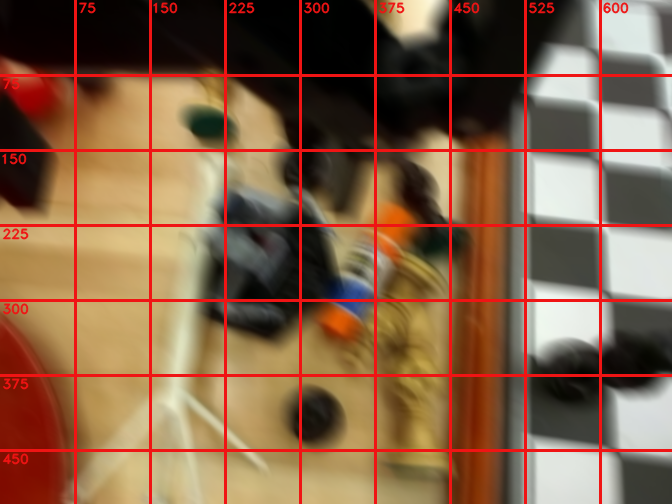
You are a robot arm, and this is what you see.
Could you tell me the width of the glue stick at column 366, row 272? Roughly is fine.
about 2cm
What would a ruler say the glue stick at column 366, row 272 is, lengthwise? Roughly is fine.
about 8cm
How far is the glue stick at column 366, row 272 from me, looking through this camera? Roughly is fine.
about 28cm
